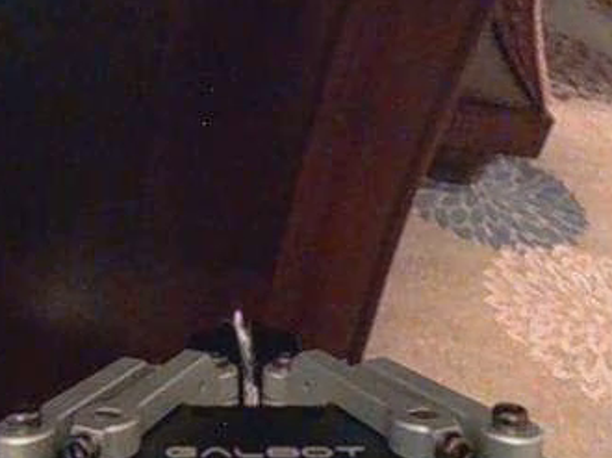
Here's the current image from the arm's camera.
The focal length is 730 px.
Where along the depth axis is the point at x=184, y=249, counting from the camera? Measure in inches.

~16.4 in

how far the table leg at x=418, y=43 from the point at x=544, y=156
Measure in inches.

~47.2 in

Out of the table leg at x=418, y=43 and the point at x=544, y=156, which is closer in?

the table leg at x=418, y=43

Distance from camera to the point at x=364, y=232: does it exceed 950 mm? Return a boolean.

false

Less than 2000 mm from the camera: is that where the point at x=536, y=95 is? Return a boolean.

true

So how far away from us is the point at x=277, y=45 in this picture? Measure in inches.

~13.9 in

